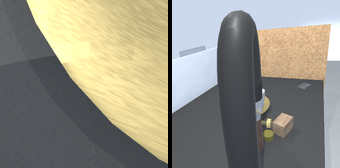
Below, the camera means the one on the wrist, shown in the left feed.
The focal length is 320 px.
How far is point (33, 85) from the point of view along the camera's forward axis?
0.141 metres

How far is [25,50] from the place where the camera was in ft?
0.461

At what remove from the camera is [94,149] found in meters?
0.143

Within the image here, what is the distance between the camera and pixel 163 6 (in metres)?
0.136

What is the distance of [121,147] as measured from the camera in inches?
5.65

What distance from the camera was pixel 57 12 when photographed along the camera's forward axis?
11.8 centimetres

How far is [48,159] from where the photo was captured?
0.467 ft

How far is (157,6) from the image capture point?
0.444 ft

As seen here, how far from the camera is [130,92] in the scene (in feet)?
0.401
